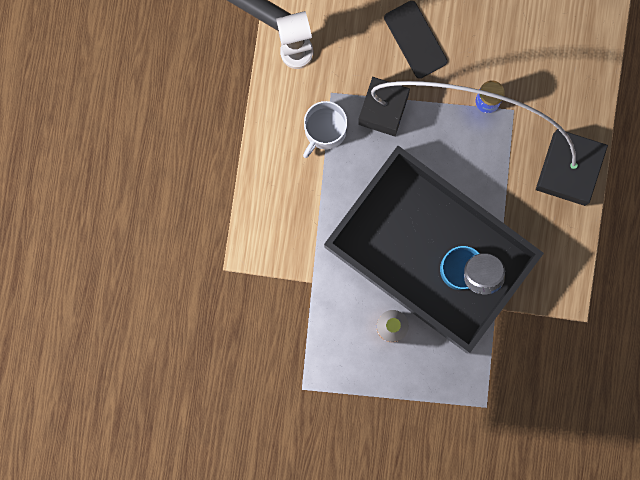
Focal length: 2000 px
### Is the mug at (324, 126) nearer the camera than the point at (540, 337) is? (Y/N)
Y

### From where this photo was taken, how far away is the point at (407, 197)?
The point at (407, 197) sits 4.30 m from the camera.

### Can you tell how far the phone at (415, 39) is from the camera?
The phone at (415, 39) lies at roughly 4.32 m from the camera.

